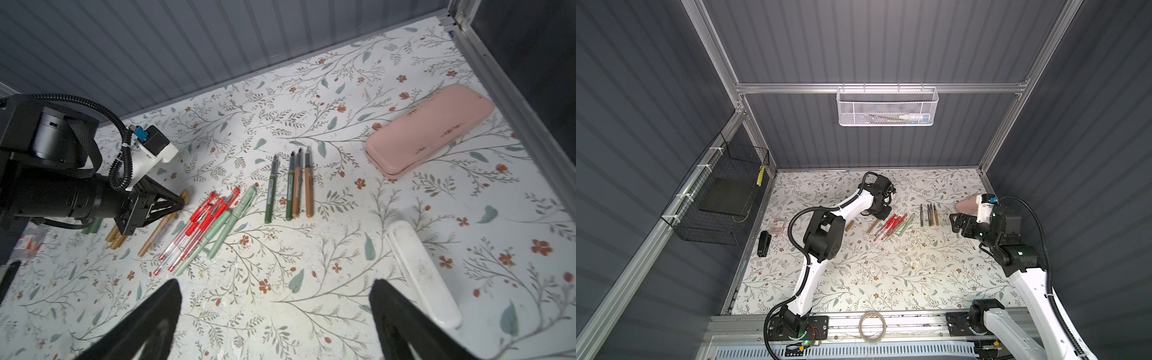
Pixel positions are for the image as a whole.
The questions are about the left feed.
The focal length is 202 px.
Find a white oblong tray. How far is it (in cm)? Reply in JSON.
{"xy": [420, 271], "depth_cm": 21.9}
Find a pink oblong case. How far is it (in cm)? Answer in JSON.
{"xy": [430, 131], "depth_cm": 28.6}
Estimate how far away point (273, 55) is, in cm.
52.2
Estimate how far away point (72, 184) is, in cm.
25.9
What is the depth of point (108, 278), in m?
0.399
